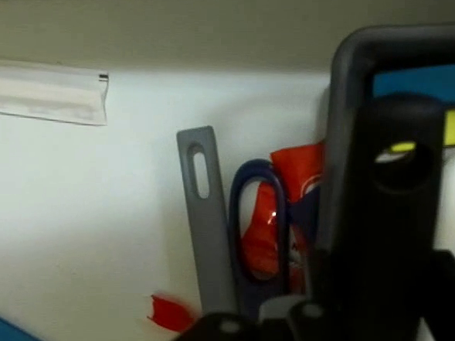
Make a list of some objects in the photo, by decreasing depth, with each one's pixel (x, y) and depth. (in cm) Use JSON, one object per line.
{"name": "gray plastic handle", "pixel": [207, 216], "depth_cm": 27.8}
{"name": "scissors", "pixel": [253, 291], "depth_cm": 27.5}

